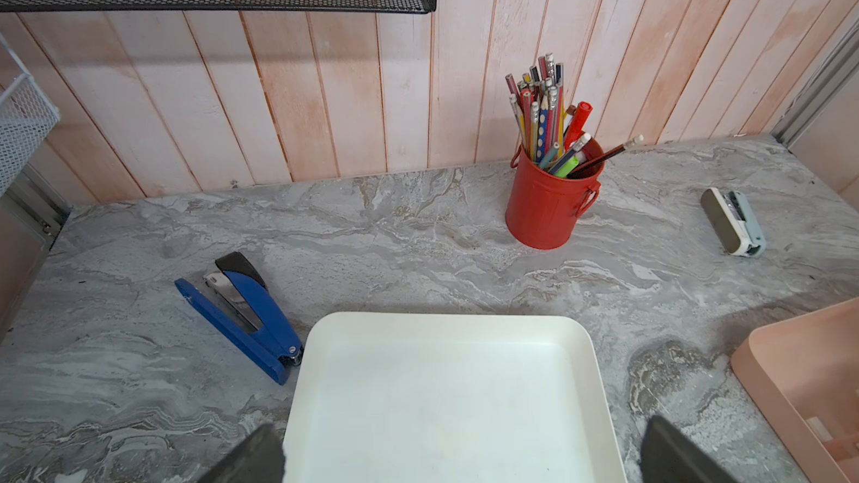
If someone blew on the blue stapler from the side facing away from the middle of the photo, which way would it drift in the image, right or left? right
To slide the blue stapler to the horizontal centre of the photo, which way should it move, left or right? right
